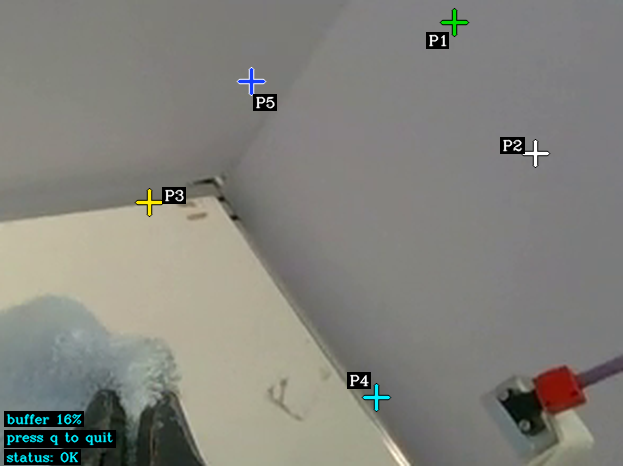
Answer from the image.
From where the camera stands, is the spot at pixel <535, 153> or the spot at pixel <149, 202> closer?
The spot at pixel <535, 153>.
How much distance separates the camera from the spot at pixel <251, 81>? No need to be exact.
880 mm.
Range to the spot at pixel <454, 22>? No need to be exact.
810 mm.
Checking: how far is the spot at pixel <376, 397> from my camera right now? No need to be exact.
891 mm.
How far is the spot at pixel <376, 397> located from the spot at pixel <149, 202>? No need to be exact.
326 mm.
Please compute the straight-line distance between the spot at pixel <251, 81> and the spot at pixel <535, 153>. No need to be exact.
295 mm.
